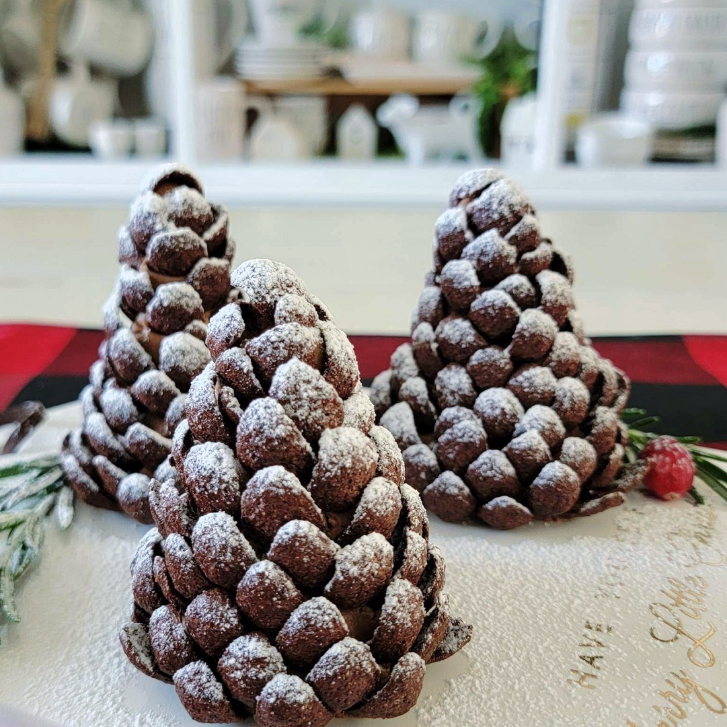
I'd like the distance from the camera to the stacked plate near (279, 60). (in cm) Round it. ~198 cm
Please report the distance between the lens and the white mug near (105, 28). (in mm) ~1965 mm
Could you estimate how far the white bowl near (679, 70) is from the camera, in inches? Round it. ~75 in
